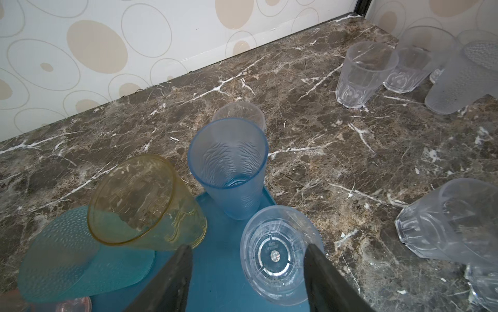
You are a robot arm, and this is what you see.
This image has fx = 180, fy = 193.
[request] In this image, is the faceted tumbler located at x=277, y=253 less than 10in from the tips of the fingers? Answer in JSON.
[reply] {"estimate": true}
